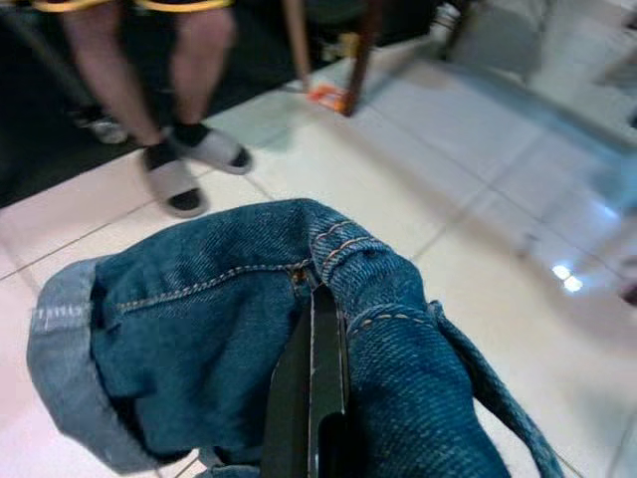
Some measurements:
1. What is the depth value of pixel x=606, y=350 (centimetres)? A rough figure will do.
It's roughly 96 centimeters from the lens.
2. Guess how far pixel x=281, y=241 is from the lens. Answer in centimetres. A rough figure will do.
About 13 centimeters.
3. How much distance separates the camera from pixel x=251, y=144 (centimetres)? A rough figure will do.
The camera is 117 centimeters from pixel x=251, y=144.
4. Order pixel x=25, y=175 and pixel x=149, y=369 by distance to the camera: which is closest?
Pixel x=149, y=369 is closest.
